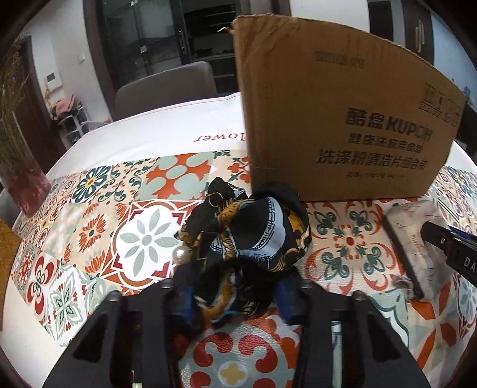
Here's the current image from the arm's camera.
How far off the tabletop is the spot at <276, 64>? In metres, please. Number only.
0.121
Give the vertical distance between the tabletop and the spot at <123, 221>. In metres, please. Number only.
0.000
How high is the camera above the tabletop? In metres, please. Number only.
0.130
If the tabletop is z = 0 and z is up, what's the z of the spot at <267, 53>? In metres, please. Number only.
0.128
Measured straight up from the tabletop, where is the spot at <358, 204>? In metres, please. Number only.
0.000
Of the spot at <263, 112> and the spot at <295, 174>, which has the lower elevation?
spot at <295, 174>
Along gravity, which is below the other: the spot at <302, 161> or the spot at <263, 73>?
spot at <302, 161>
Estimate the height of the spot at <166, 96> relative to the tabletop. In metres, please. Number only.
0.025
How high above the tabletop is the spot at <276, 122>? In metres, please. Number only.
0.084
